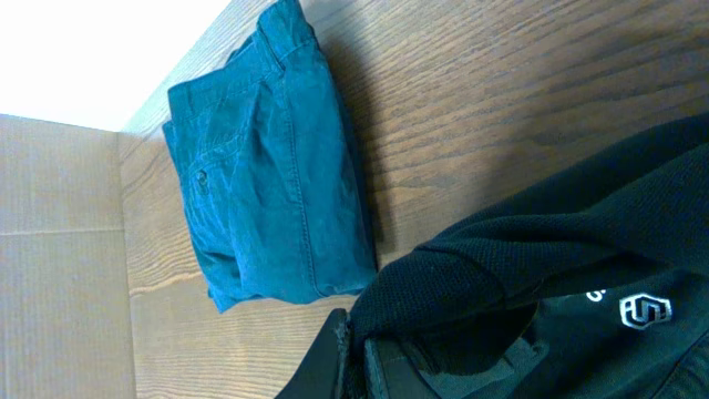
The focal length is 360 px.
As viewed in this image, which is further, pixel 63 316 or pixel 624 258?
pixel 63 316

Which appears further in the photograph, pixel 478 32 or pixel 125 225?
pixel 125 225

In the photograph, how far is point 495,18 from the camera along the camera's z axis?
264 mm

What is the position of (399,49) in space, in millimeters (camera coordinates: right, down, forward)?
(37, -133, 316)

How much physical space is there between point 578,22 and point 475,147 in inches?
3.98

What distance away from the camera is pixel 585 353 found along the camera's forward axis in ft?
0.664

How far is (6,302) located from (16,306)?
0.015 metres

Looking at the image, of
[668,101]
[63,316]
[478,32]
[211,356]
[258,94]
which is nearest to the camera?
[668,101]

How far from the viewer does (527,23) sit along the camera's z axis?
9.82 inches

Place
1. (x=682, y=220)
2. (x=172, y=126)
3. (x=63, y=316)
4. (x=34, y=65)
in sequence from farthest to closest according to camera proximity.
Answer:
(x=63, y=316)
(x=34, y=65)
(x=172, y=126)
(x=682, y=220)

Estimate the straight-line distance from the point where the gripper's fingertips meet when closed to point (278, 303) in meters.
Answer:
0.337

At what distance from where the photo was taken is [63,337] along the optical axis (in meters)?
0.612

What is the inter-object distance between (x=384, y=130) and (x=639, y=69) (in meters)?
0.182

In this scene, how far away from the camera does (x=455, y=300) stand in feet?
0.287

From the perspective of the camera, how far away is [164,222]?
0.602 meters

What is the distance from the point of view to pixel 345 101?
354mm

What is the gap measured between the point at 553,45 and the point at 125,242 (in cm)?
78.0

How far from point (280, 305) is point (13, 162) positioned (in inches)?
23.15

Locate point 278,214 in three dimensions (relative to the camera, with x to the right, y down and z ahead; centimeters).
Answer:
(-6.1, 1.1, 28.0)

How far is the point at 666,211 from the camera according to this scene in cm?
10.9

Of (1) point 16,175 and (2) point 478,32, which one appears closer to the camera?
(2) point 478,32

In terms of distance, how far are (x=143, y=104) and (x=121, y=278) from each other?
1.113 ft

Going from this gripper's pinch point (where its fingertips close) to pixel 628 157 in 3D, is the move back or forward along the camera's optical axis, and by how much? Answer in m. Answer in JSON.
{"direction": "forward", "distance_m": 0.055}

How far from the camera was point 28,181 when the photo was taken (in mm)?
632

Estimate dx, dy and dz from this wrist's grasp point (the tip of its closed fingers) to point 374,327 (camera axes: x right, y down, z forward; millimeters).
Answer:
(5, -6, -16)

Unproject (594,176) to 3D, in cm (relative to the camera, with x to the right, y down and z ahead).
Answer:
(9.7, -0.9, 14.6)

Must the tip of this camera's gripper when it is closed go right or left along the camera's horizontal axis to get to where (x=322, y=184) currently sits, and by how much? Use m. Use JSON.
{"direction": "left", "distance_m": 0.025}
